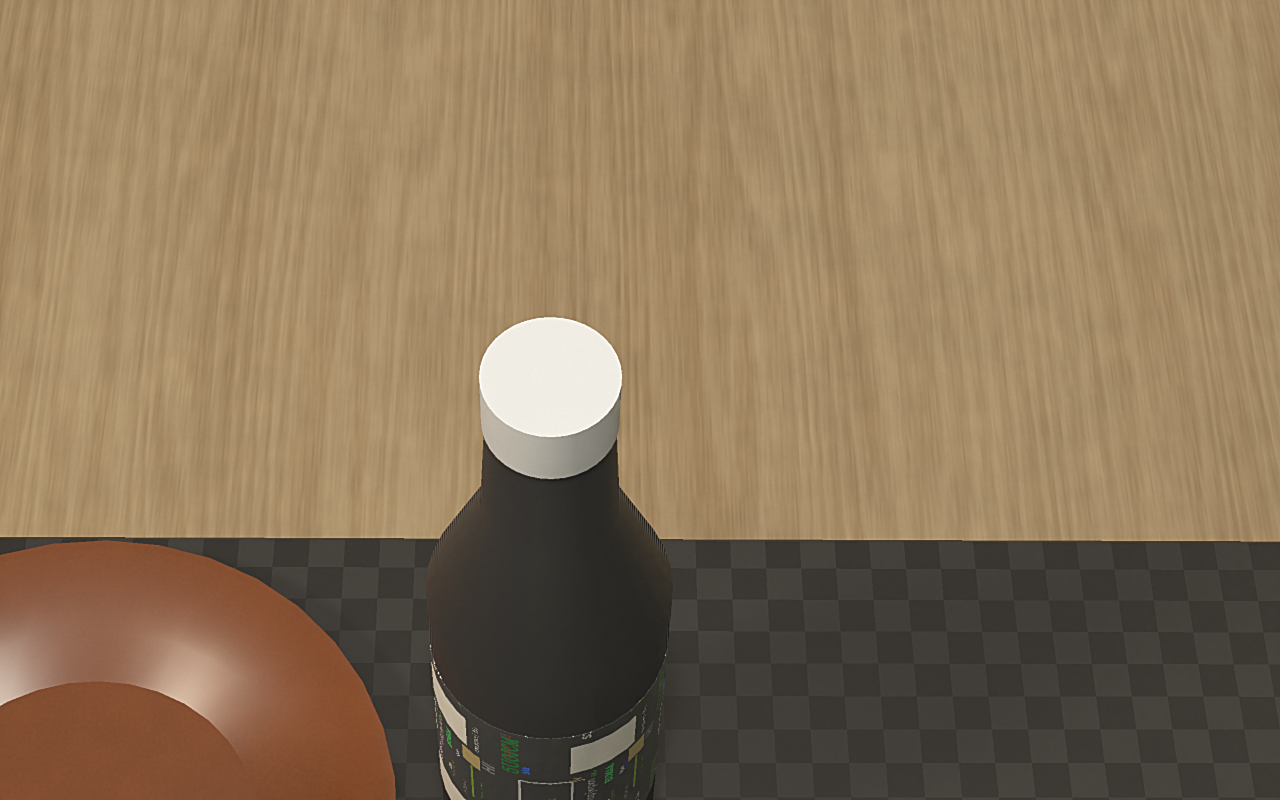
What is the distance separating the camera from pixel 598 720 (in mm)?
587

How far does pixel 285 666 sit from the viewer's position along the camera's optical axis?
70.9 centimetres

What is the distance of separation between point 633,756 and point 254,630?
14.7cm

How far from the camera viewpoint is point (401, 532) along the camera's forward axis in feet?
5.784

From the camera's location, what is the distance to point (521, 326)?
1.688ft

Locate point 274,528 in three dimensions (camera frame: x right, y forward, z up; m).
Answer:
(-0.266, 1.761, -0.094)

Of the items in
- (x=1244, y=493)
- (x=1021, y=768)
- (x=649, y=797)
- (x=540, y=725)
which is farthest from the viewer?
(x=1244, y=493)

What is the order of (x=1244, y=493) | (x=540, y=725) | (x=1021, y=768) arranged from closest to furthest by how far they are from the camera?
(x=540, y=725) < (x=1021, y=768) < (x=1244, y=493)

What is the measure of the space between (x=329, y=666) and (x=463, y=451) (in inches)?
43.22

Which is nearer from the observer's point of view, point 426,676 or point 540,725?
point 540,725

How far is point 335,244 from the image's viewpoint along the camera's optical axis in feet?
6.232

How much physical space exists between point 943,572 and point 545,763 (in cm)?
19.2

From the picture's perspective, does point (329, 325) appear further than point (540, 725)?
Yes

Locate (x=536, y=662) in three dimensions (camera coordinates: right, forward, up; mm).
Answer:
(-24, 563, -61)

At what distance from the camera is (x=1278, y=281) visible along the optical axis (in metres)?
1.911

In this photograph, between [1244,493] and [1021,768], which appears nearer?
[1021,768]

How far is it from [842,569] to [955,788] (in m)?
0.078

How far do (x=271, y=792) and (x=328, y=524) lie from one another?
3.528ft

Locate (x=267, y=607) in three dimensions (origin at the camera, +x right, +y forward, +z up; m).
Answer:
(-0.110, 0.715, -0.061)

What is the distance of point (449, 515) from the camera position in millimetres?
1772

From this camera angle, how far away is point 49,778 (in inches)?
27.49

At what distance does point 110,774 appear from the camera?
700 millimetres

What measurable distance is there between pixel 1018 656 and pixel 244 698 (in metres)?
0.233
